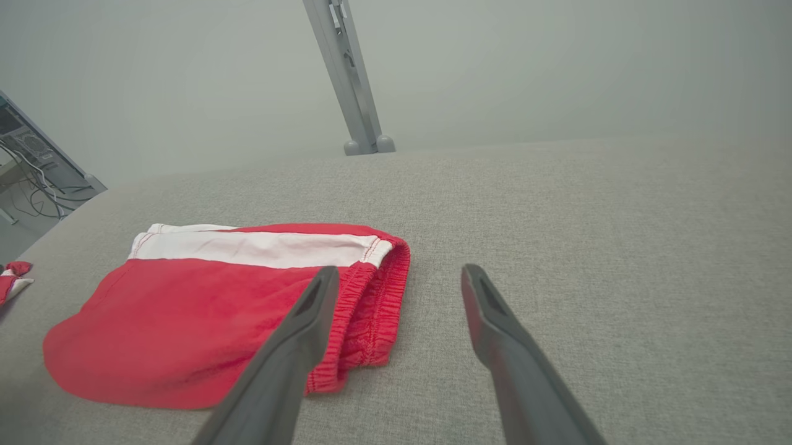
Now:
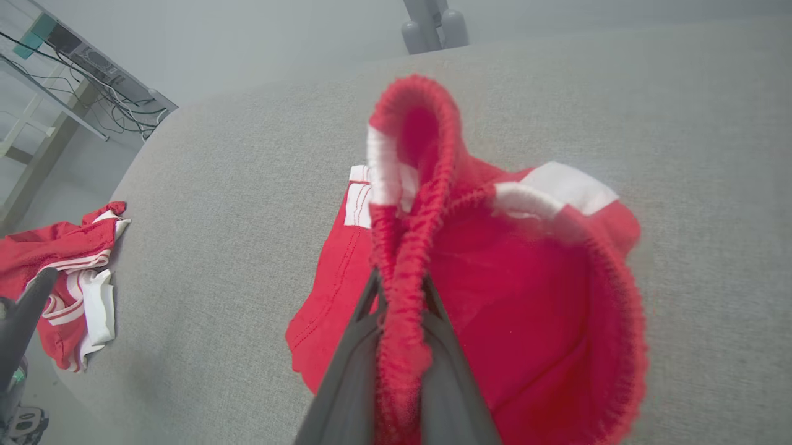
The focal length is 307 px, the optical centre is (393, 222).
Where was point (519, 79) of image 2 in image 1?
[431, 168]
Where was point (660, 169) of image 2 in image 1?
[529, 220]
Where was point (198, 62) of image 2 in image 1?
[148, 154]
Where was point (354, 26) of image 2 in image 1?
[306, 138]
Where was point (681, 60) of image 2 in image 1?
[538, 159]
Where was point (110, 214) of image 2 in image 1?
[10, 272]
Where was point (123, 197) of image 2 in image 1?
[31, 259]
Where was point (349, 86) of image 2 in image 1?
[297, 170]
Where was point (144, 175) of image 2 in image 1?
[62, 239]
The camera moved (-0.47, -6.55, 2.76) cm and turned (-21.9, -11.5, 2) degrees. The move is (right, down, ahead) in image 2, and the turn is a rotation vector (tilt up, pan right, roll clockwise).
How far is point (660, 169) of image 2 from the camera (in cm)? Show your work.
Match in image 1: (529, 220)
Lens distortion: too large to triangulate
Depth by eye ≈ 18.7 cm
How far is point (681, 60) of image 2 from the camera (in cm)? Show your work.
Match in image 1: (538, 159)
Lens distortion: too large to triangulate
Depth by eye ≈ 22.0 cm
